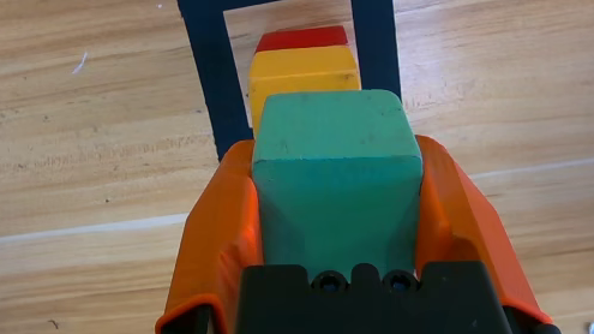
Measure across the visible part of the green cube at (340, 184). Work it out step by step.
Physical size: about 4.0 cm
Endpoints: (257, 187), (422, 182)
Apparent size = sqrt((422 - 257)^2 + (187 - 182)^2) = 165 px
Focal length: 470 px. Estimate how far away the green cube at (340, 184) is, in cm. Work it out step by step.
Distance = focal length * physical size / apparent size = 470 * 4.0 / 165 = 11.4 cm
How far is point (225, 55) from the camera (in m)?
0.24
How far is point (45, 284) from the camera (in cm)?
29.9
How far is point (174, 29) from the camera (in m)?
0.23
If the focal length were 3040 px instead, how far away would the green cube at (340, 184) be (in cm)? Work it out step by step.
Distance = focal length * physical size / apparent size = 3040 * 4.0 / 165 = 73.7 cm
